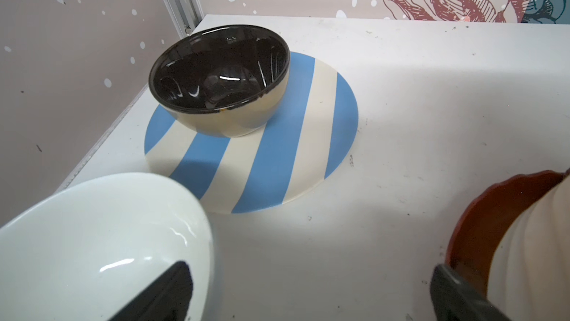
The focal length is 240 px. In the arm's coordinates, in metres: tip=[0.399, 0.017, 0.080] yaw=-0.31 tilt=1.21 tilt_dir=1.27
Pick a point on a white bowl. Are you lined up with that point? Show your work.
White bowl: at (81, 243)
Where the gripper would land if it went straight down: (315, 308)
Gap right in the picture ≈ -0.124 m
Gap up in the picture ≈ 0.021 m
Picture right, in the arm's axes = (cos(yaw), sin(yaw)) = (cos(-0.31), sin(-0.31)) = (0.952, -0.305)
Picture up, in the arm's axes = (-sin(yaw), cos(yaw)) = (0.305, 0.952)
Move = gap right × picture right + gap up × picture up = -0.124 × (0.952, -0.305) + 0.021 × (0.305, 0.952) = (-0.112, 0.058) m
Goal = tip + move = (0.399, 0.017) + (-0.112, 0.058) = (0.287, 0.075) m
Distance to move = √((-0.112)² + 0.058²) = 0.126 m
Lined up (within 0.02 m)? 0.126 ≥ 0.02, so no
